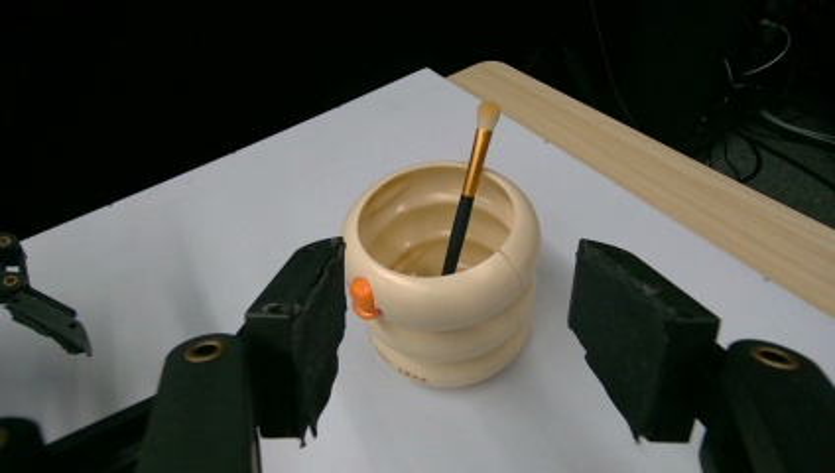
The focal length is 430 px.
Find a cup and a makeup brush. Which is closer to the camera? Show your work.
Cup: at (448, 322), depth ≈ 19.6 cm
Makeup brush: at (477, 162), depth ≈ 23.1 cm
Comparison: 19.6 < 23.1
Closer to the camera: cup
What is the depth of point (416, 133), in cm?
43.4
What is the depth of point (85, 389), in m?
0.29
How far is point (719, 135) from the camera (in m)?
1.29
